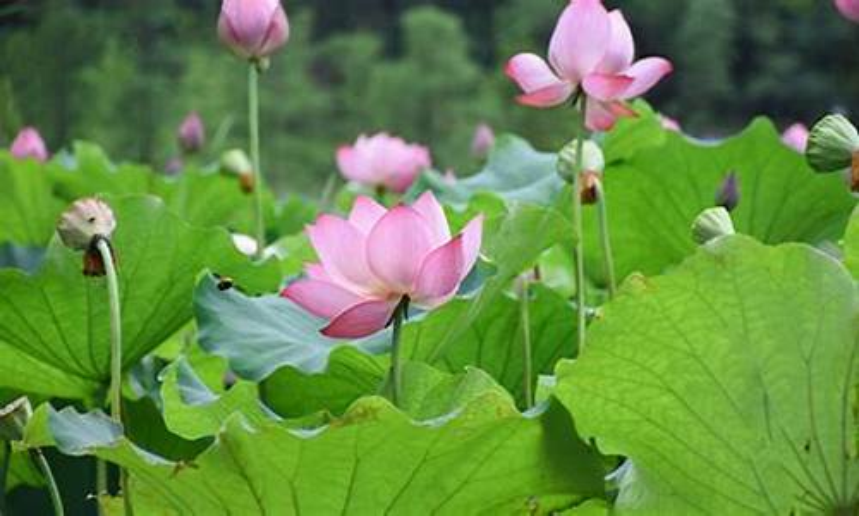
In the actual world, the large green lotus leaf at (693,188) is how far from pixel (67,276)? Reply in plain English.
Roughly 101 cm in a straight line.

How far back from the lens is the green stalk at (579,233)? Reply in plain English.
It's roughly 292 cm from the lens.

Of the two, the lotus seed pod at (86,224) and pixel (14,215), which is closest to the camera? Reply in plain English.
That would be the lotus seed pod at (86,224).

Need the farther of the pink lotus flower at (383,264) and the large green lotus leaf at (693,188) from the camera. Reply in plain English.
the large green lotus leaf

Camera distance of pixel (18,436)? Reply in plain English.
I'd estimate 257 cm.

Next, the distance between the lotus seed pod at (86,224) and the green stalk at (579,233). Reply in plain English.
roughly 59 cm

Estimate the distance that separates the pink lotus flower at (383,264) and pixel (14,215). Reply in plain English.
approx 224 cm

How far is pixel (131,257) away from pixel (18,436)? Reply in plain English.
About 52 cm, straight-line.

